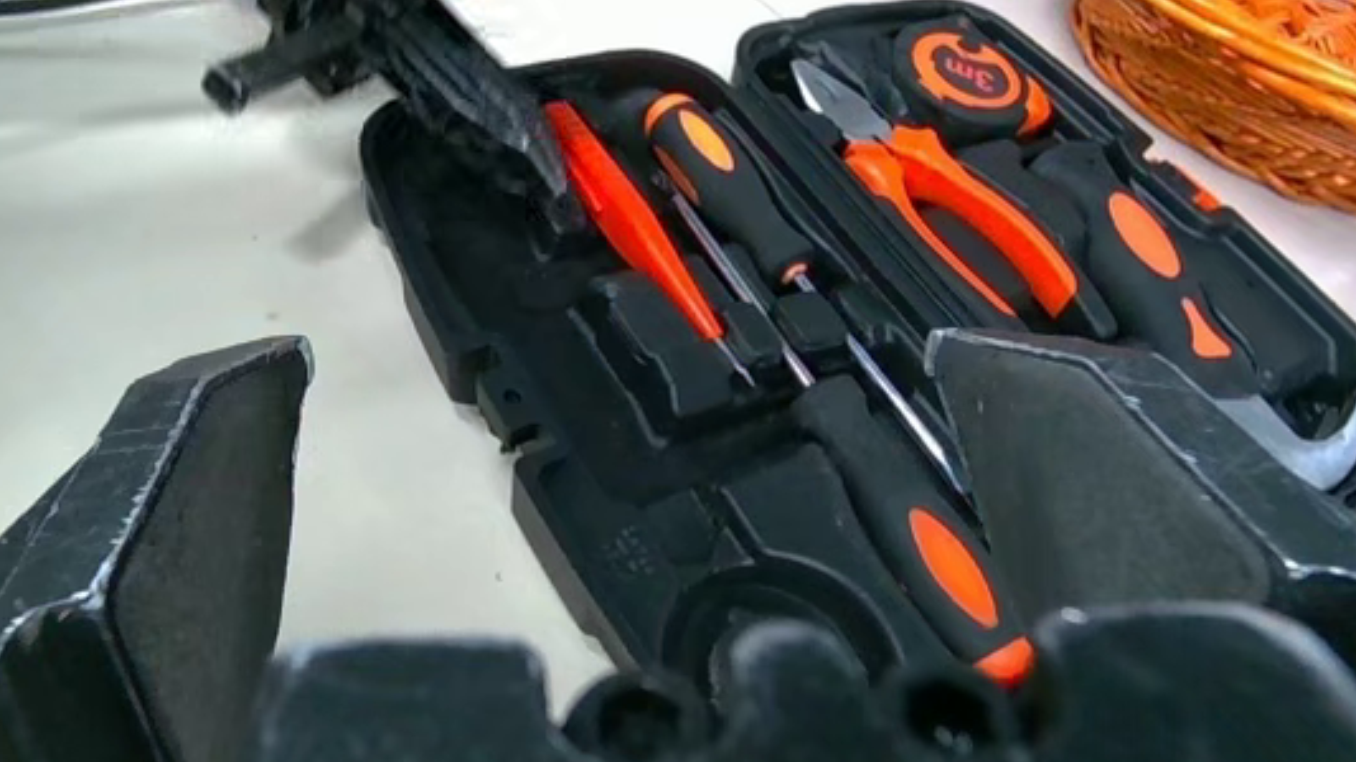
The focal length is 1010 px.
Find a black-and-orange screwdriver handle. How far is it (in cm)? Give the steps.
Location: (1133, 255)
Endpoints: (1058, 147), (1224, 397)
Apparent span = √((1224 - 1058)² + (397 - 147)²) = 300 px
Real span ≈ 10.2 cm
Distance = focal length · real span / apparent span = 1010 · 10.2 / 300 = 34.3 cm
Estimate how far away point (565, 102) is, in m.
0.339
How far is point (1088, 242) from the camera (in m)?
0.328
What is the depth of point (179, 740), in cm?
6.4
